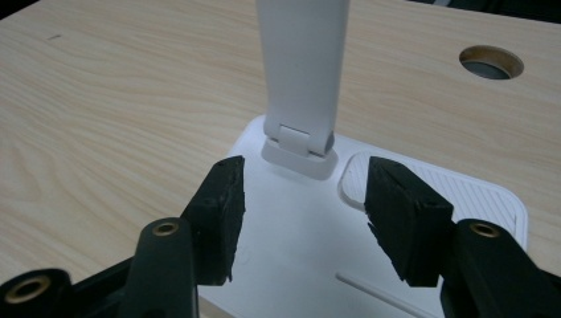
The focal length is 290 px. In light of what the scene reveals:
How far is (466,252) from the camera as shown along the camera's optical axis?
61mm

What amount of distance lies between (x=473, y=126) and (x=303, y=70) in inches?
5.86

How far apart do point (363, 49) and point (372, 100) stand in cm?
6.9

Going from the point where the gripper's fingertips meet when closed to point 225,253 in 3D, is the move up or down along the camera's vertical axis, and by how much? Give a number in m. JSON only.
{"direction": "down", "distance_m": 0.018}

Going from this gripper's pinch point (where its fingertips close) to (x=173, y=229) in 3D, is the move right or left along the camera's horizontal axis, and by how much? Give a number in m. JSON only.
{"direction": "left", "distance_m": 0.034}

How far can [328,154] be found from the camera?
0.168 meters

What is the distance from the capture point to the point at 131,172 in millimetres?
206

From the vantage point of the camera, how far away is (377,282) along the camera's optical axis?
0.139 meters

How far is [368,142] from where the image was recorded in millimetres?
205

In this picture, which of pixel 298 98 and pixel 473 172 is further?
pixel 473 172

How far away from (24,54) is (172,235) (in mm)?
380

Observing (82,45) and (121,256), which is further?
(82,45)

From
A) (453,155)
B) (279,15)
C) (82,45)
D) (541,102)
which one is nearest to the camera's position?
(279,15)

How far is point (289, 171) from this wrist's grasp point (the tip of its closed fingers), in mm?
66

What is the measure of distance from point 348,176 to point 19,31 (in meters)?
0.431

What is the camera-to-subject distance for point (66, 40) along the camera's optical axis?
0.325m

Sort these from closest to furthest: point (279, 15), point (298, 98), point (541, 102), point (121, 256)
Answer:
1. point (279, 15)
2. point (298, 98)
3. point (121, 256)
4. point (541, 102)

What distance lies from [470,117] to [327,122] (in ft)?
0.436

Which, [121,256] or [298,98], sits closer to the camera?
[298,98]

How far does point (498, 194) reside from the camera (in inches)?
5.97

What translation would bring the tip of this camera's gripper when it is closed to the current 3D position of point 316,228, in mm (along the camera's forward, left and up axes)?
(46, -11, -32)

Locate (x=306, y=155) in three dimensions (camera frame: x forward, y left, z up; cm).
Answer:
(16.6, -1.5, 0.2)

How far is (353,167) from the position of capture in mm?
170

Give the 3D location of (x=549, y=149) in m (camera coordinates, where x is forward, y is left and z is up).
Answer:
(0.189, -0.178, 0.006)

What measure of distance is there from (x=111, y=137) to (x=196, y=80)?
8.7cm

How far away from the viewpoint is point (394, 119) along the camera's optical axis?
8.46 inches

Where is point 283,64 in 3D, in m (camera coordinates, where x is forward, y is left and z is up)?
(0.134, -0.002, 0.044)
